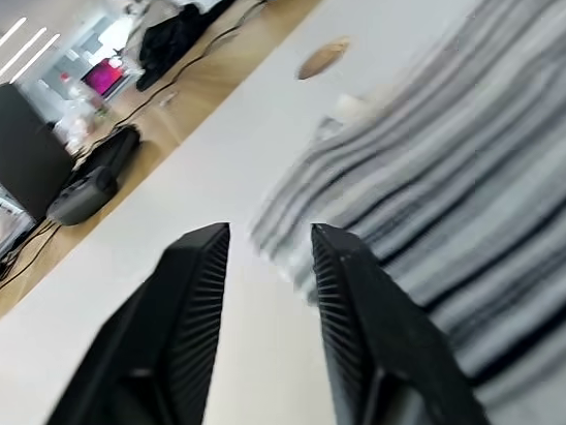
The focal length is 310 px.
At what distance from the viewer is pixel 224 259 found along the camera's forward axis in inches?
3.60

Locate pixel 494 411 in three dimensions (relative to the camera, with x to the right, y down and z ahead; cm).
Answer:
(5.2, 4.9, 7.8)

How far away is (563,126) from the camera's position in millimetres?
106

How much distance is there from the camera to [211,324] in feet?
0.246

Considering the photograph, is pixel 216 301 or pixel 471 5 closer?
pixel 216 301

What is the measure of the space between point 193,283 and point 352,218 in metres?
0.090

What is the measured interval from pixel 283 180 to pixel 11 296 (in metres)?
0.454

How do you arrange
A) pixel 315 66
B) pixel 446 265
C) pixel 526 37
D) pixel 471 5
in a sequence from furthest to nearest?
pixel 315 66
pixel 471 5
pixel 526 37
pixel 446 265

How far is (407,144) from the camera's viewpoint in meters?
0.146

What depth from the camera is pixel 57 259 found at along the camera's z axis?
1.301 feet

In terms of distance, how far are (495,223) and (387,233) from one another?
0.035 meters

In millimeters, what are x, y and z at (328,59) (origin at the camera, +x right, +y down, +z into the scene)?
(39, -130, 269)

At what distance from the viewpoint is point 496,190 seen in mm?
108

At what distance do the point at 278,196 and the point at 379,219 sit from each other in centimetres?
7.0

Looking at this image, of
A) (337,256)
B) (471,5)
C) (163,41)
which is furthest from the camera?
(163,41)

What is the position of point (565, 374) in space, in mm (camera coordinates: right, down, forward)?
(67, 39, 74)

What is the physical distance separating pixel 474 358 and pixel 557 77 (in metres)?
0.106

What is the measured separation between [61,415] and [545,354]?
105mm

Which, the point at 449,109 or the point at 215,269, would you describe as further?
the point at 449,109

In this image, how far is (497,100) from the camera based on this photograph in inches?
5.00

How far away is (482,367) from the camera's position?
0.276ft

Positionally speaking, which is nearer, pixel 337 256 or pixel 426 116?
pixel 337 256

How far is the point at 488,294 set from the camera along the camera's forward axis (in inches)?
3.67
